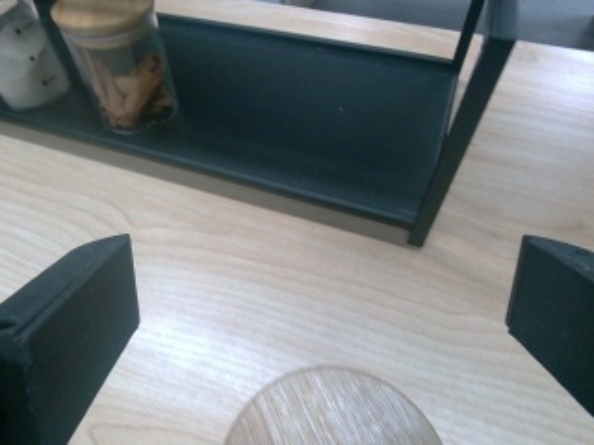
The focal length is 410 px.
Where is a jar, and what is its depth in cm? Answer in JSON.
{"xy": [110, 26], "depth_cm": 25.2}
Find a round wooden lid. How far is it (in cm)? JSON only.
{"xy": [327, 405], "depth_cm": 11.8}
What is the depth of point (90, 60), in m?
0.270
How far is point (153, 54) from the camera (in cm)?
28.1
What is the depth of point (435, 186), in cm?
20.6
